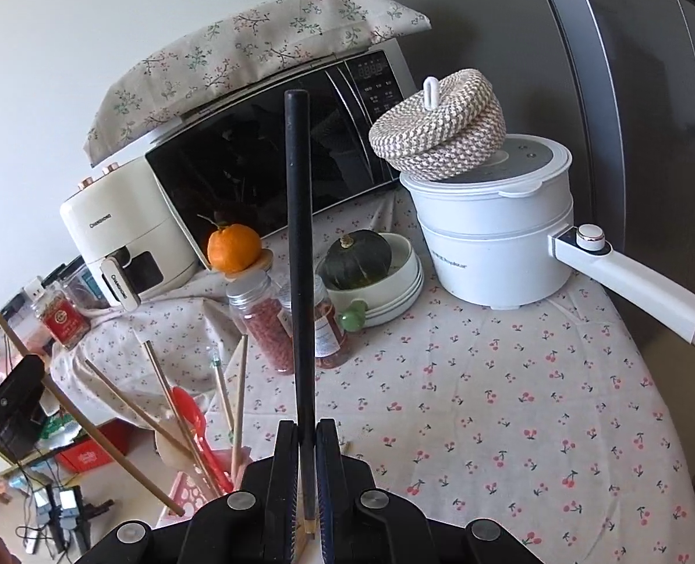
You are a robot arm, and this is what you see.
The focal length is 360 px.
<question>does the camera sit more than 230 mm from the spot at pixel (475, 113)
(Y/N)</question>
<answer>Y</answer>
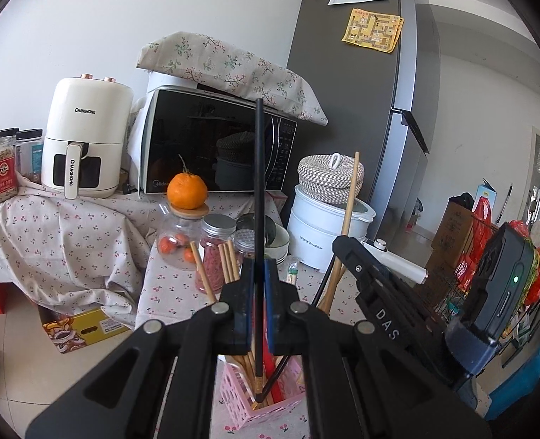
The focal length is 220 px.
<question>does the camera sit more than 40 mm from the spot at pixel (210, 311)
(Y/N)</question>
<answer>Y</answer>
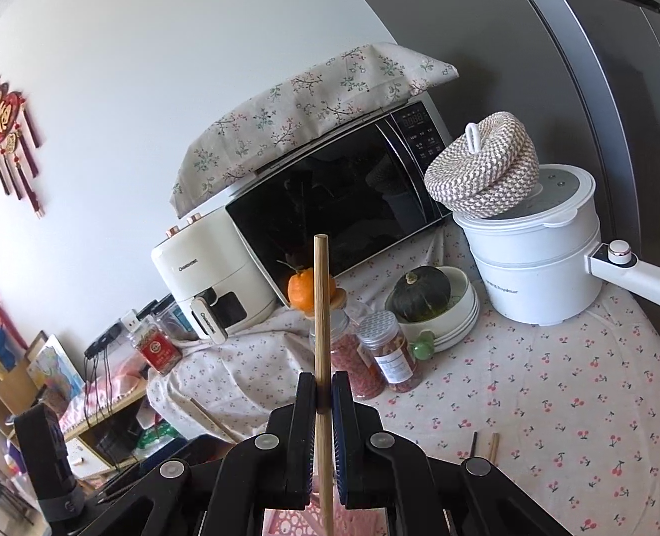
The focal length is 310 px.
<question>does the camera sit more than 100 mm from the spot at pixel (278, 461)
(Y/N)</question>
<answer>N</answer>
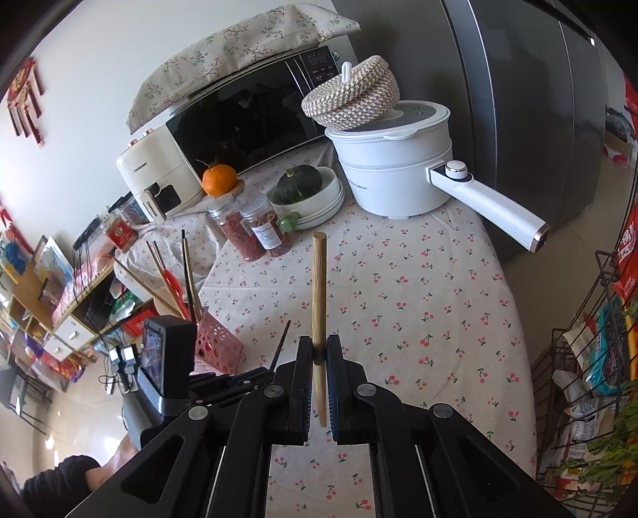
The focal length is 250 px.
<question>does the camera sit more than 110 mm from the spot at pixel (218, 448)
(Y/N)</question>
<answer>N</answer>
